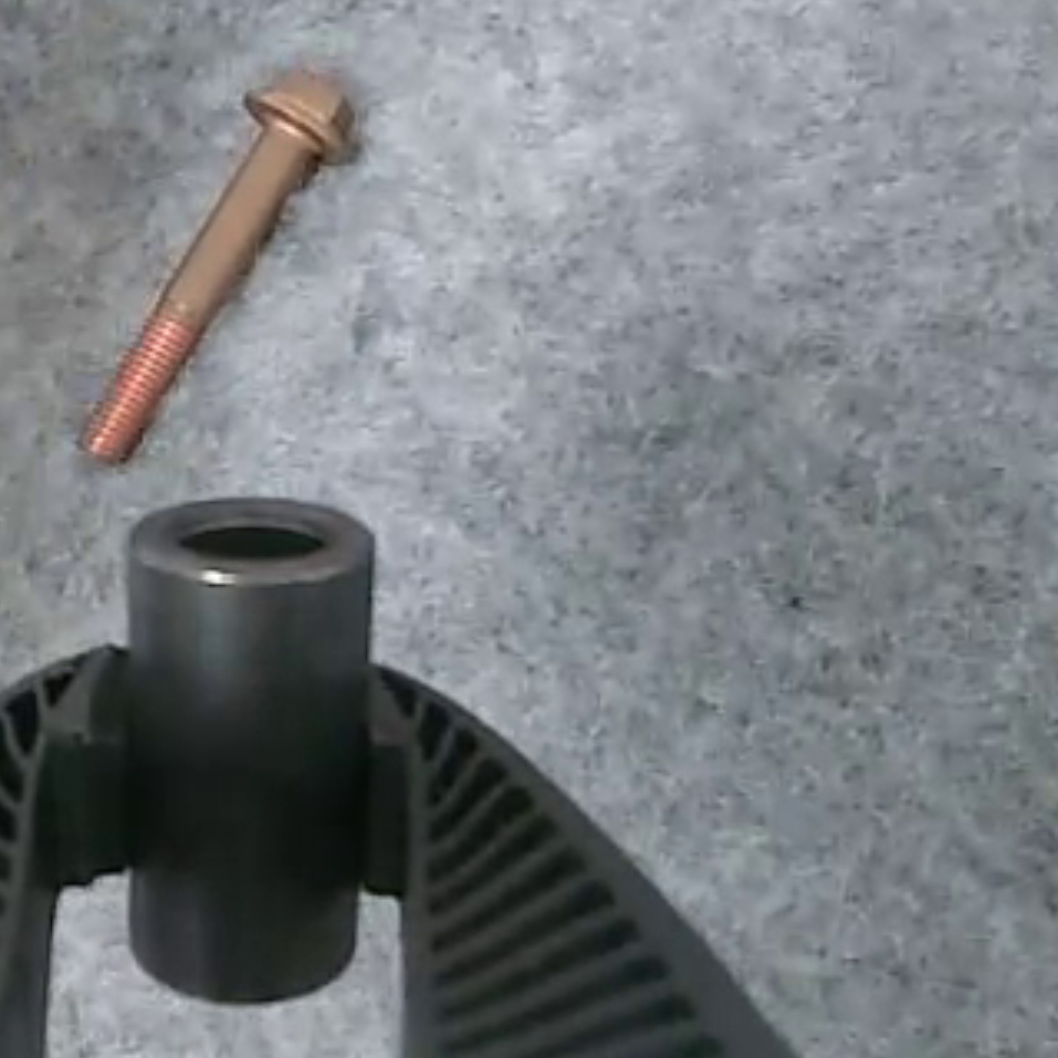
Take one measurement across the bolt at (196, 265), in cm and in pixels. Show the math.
Actual span ~ 6.3 cm
Opposite edges: (114, 378), (331, 81)
Span in pixels = sqrt((331 - 114)**2 + (378 - 81)**2) = 368 px
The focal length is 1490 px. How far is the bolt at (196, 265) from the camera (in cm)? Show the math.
Distance from the camera = focal length * actual span / span in pixels = 1490 * 6.3 / 368 = 25.5 cm
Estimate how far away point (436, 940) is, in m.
0.097
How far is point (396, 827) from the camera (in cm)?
12.1
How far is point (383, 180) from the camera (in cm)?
26.2
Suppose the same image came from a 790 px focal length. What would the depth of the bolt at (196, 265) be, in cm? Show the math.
Distance from the camera = focal length * actual span / span in pixels = 790 * 6.3 / 368 = 13.5 cm
